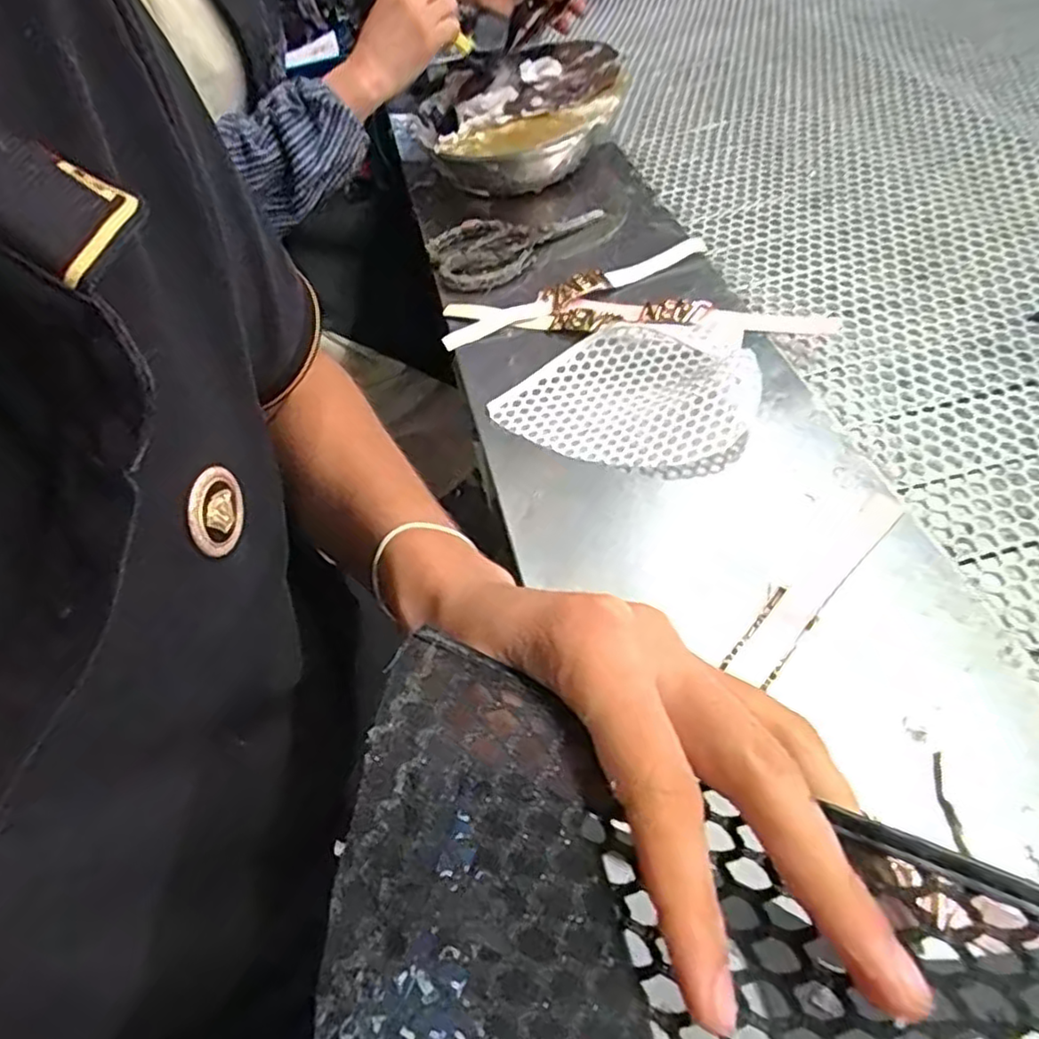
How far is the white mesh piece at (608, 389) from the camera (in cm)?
51.4
